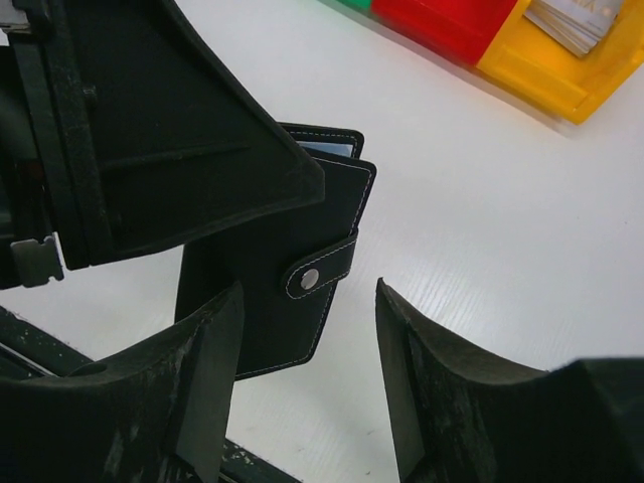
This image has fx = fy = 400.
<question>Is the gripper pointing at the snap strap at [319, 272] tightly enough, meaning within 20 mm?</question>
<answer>Yes.</answer>
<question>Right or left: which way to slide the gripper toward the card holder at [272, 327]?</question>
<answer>Left.</answer>
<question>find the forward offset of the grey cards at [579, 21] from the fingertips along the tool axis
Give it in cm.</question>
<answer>Approx. 34.9 cm.</answer>
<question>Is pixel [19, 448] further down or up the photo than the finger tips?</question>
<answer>Down.</answer>
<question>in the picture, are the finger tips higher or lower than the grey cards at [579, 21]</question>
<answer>Lower.</answer>
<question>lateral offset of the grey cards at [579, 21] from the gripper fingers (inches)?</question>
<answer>Right by 10.6 in.</answer>
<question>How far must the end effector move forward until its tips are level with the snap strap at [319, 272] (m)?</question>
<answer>Approx. 0.017 m.</answer>
